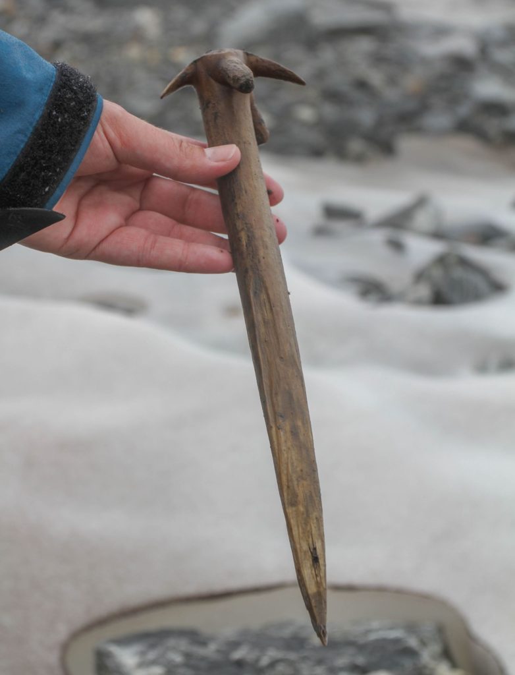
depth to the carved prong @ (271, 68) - 90.3 centimetres.
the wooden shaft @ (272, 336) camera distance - 79.8 centimetres.
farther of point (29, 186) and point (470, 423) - Point (470, 423).
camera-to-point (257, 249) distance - 82.1 centimetres.
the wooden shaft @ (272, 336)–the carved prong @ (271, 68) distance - 22.5 centimetres.
